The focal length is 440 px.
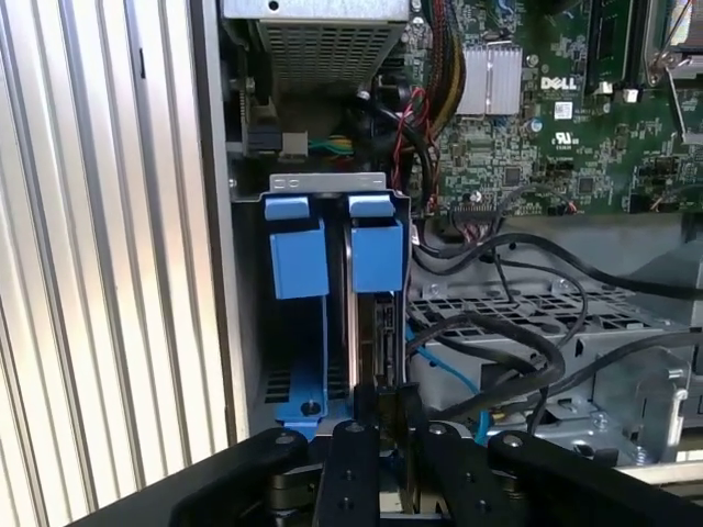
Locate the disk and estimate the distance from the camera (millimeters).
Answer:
[378,254], 171 millimeters

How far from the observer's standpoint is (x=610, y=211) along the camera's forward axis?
32.9cm

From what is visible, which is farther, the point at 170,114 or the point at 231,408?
the point at 170,114

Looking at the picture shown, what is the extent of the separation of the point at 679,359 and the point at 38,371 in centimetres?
39.8

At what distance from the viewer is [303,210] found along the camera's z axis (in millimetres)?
161

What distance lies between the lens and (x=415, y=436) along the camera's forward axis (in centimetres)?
10.7

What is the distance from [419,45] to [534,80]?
8.5 centimetres

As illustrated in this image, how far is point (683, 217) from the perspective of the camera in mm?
347

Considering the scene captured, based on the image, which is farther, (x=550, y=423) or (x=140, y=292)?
(x=140, y=292)

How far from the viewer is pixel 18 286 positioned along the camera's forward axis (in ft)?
0.990

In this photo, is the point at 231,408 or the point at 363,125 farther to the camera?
the point at 363,125

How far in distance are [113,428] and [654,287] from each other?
39.5 centimetres

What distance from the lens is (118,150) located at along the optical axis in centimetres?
29.5

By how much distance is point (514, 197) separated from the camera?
0.314 meters

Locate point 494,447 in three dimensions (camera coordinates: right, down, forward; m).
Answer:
(0.032, 0.039, 0.095)

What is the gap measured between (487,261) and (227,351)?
0.219 meters

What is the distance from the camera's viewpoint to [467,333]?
25.9 centimetres

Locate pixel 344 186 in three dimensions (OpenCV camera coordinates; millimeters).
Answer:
(-2, -31, 165)
